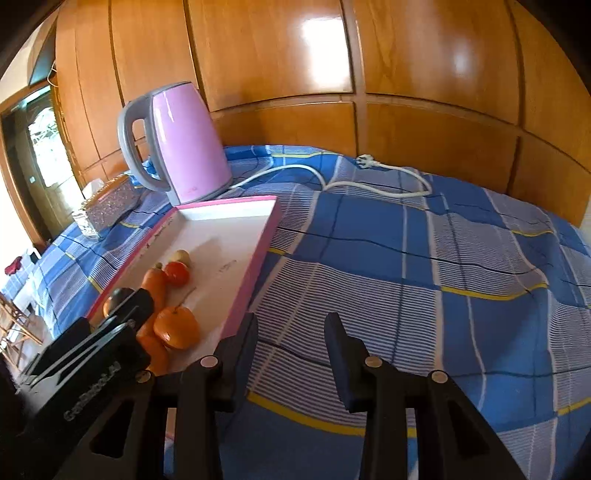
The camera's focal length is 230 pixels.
Question: distance between the spot at pixel 284,388 and the spot at pixel 168,254?
A. 94.4 cm
B. 60.2 cm
C. 38.4 cm
D. 24.5 cm
Answer: D. 24.5 cm

Question: Which is closer to the camera if you compare the spot at pixel 414,296 and the spot at pixel 284,388?
A. the spot at pixel 284,388
B. the spot at pixel 414,296
Answer: A. the spot at pixel 284,388

Question: Camera-to-spot at pixel 423,86 range?
A. 11.1 cm
B. 6.9 cm
C. 18.0 cm
D. 29.0 cm
Answer: D. 29.0 cm

Question: Is the spot at pixel 296,67 nearer the camera than the spot at pixel 359,259 is?
A. No
B. Yes
Answer: A. No

Question: What's the range from the camera to the spot at pixel 168,254?
A. 62.3 cm
B. 6.4 cm
C. 13.6 cm
D. 29.2 cm
Answer: D. 29.2 cm

Question: How much distance separates the camera from the spot at pixel 299,63?
A. 75.1 cm
B. 34.5 cm
C. 50.9 cm
Answer: B. 34.5 cm

